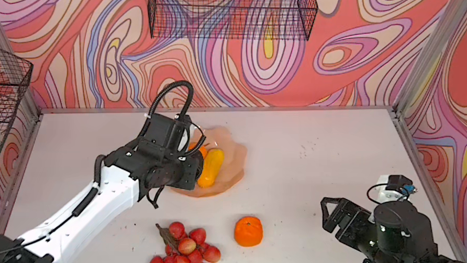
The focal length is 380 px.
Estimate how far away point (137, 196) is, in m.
0.597
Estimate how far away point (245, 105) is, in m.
1.281
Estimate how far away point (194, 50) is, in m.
1.130
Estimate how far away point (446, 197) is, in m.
1.048
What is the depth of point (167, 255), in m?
0.899
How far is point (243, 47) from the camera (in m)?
1.115
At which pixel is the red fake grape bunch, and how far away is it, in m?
(187, 254), 0.864 m
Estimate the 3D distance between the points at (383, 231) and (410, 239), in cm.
3.6
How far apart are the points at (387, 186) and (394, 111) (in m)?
0.720
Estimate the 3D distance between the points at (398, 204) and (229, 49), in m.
0.708
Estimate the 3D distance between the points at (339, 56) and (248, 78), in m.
0.276
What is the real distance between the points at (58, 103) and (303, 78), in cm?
79.0
